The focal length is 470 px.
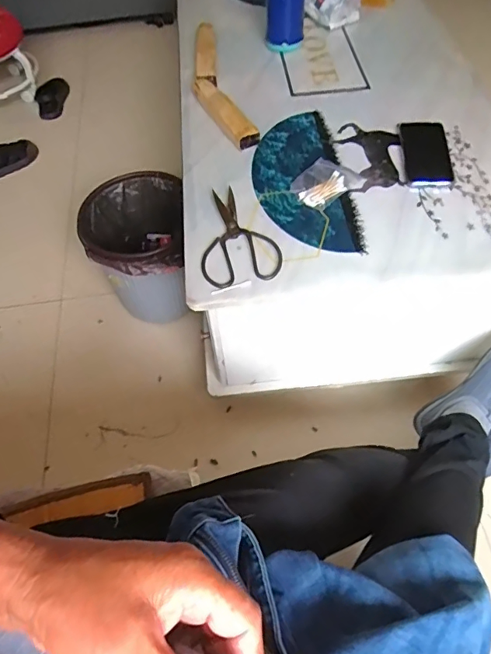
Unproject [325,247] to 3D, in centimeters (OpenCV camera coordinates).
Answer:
(12.0, -11.9, 69.6)

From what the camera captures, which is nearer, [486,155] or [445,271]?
[445,271]

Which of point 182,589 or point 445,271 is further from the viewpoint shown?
point 445,271

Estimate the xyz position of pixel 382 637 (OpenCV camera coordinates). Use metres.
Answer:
(0.102, 0.231, 0.346)

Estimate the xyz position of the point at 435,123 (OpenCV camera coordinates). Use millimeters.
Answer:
(344, -368, 843)

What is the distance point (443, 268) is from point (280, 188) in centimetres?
28.9

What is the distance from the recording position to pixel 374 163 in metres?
0.799

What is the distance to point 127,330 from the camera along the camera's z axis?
3.607ft

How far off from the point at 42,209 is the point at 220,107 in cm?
79.8

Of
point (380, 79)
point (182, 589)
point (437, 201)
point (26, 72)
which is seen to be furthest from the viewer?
point (26, 72)

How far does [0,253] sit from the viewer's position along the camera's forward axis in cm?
140.1

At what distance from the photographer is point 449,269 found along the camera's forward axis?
675 millimetres

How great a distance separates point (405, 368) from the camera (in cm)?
89.5

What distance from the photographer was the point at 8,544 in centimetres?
25.2

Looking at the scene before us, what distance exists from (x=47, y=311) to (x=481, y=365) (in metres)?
0.969

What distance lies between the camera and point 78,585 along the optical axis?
0.233m

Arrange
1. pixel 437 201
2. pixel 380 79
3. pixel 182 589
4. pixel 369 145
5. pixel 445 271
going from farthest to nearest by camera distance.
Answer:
pixel 380 79
pixel 369 145
pixel 437 201
pixel 445 271
pixel 182 589

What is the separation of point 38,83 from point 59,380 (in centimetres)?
122.0

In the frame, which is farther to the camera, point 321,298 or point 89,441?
point 89,441

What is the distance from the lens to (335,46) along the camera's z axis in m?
1.024

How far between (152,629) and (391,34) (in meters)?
1.227

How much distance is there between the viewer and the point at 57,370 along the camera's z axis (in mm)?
1070

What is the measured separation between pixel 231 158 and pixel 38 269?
0.865 meters
